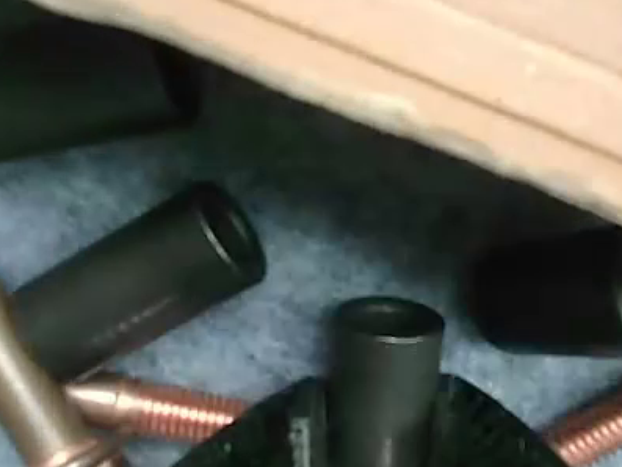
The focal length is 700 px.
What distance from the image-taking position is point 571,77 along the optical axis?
10.1 cm

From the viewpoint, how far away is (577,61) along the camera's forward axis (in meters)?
0.100

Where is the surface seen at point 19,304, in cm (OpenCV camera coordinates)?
(-4.2, 1.0, 10.7)

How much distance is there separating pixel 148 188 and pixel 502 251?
0.185 ft

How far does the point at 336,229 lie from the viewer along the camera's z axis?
0.370 feet

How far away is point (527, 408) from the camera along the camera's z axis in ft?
0.389

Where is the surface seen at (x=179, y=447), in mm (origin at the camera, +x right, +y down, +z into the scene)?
(-23, 38, 128)

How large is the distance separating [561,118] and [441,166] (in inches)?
0.75

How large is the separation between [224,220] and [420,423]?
0.139ft

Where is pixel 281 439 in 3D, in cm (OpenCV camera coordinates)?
(-0.4, 3.0, 10.3)

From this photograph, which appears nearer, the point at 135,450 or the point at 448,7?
the point at 448,7

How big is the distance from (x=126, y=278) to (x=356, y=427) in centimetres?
4.0

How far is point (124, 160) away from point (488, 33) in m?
0.058

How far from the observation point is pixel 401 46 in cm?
10.2

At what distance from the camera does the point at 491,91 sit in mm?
103

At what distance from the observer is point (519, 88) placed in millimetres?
102

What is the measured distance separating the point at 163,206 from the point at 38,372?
32 mm

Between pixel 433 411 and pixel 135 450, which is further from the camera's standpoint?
pixel 135 450

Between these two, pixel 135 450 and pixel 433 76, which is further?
pixel 135 450

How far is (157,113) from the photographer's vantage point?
0.322ft

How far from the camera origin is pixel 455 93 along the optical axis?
4.04 inches
